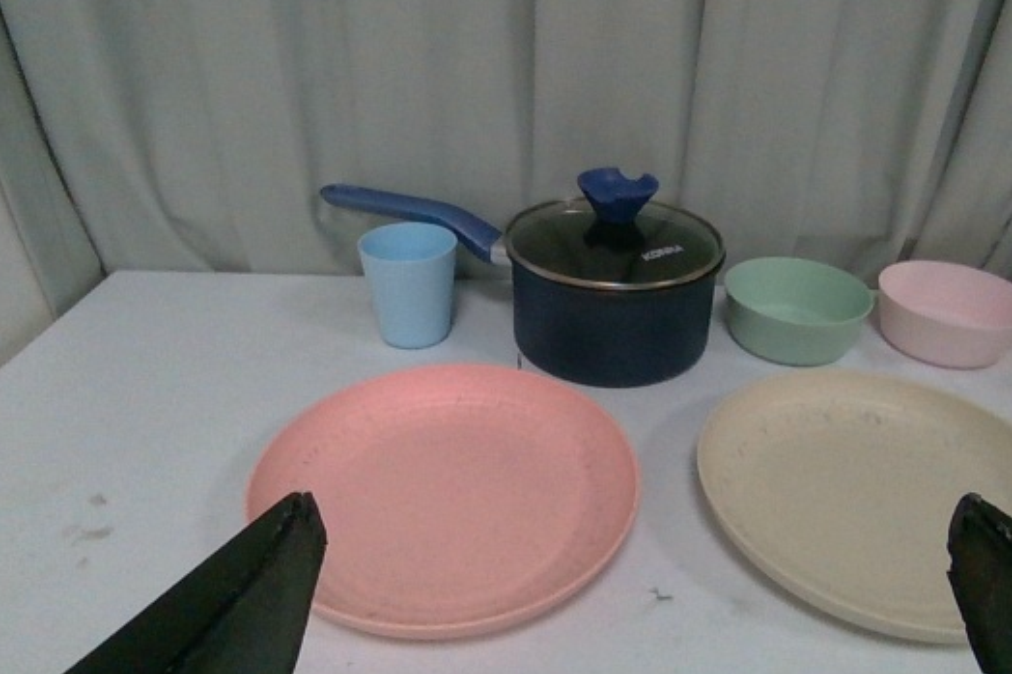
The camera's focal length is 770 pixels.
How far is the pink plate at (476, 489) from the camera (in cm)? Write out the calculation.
Physical span ≈ 22.4 cm
Opposite edges: (248, 502), (638, 502)
Span in the image = 638 − 248 = 390 px
Distance = focal length × physical span / span in the image = 770 × 22.4 / 390 = 44.2 cm
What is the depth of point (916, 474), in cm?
48.8
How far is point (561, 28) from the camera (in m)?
0.573
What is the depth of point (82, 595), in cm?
40.8
